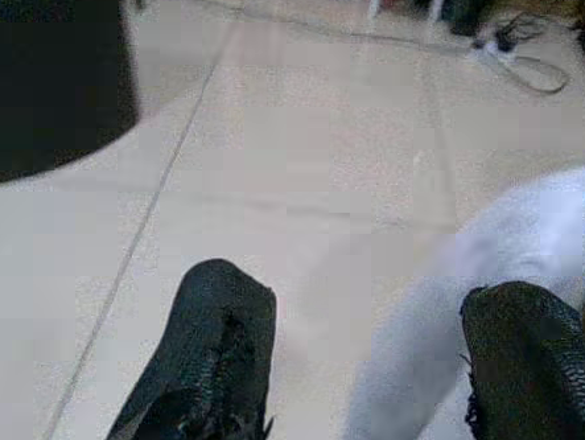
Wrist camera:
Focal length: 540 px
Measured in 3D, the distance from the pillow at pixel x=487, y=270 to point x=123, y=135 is 920 millimetres.
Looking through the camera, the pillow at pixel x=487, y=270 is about 439 millimetres away.
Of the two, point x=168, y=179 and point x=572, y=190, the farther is point x=168, y=179.
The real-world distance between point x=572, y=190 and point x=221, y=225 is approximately 618 millimetres.
